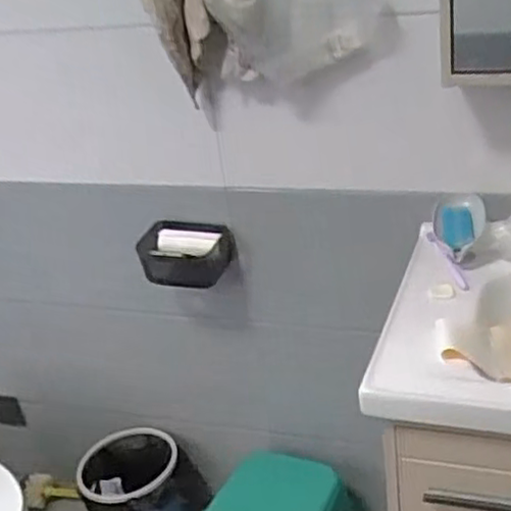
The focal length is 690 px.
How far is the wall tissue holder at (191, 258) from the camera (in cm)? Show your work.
Edges: (135, 248), (234, 256)
Actual size ≈ 18.5 cm
Apparent size = sqrt((234 - 135)^2 + (256 - 248)^2) = 99 px
Distance from the camera = focal length * actual size / apparent size = 690 * 18.5 / 99 = 128.9 cm
